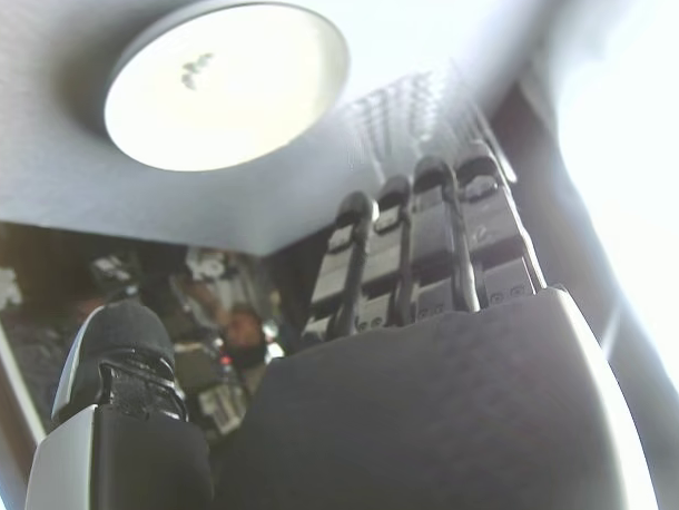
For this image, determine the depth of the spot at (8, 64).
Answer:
approximately 19.3 cm
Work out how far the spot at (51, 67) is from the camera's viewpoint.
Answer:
approximately 20.6 cm
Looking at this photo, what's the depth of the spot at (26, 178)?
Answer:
approximately 29.7 cm
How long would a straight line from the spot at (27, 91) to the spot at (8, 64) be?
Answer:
approximately 2.5 cm
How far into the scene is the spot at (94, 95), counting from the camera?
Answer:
approximately 24.2 cm
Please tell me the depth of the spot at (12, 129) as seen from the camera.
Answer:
approximately 24.0 cm
